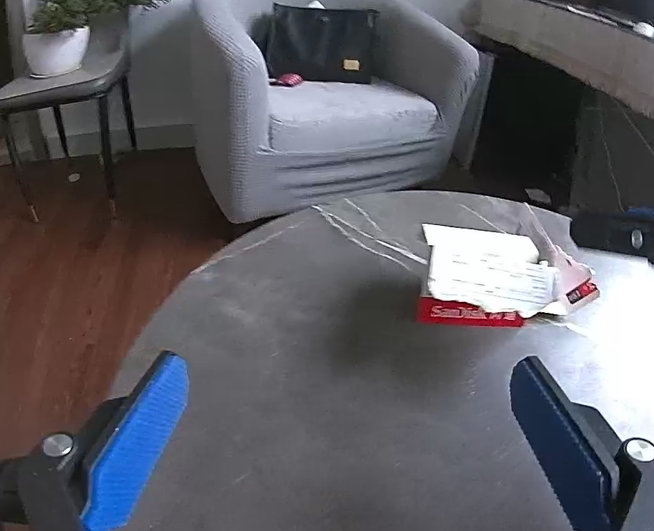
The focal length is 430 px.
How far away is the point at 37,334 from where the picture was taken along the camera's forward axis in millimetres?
826

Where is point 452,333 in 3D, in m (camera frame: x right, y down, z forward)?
(0.076, 0.042, 0.253)

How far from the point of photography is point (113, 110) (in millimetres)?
1393

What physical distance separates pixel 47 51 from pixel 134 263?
26.82 inches

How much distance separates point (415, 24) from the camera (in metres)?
1.051

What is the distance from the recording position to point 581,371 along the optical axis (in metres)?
0.230

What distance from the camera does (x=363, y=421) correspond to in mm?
205

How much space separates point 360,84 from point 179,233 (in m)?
0.659

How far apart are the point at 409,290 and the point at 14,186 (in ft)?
5.391

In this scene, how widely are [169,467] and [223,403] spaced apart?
0.045 metres

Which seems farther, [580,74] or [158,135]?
[158,135]

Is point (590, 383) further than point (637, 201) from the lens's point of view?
No

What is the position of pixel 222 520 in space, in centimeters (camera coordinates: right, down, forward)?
(-4.6, 11.2, 16.0)

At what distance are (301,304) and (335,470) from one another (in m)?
0.110

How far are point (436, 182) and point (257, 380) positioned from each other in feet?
4.424

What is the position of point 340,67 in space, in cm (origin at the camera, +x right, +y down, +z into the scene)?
(3.5, -56.1, 112.4)

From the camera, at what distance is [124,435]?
80 millimetres

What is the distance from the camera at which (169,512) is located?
159 millimetres

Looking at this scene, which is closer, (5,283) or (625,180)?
(5,283)

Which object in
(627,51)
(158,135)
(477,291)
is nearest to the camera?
(477,291)

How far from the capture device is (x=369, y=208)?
356 millimetres

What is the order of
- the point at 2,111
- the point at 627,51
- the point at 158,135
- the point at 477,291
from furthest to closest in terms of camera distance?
the point at 158,135, the point at 2,111, the point at 627,51, the point at 477,291

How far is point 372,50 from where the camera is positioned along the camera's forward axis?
43.58 inches
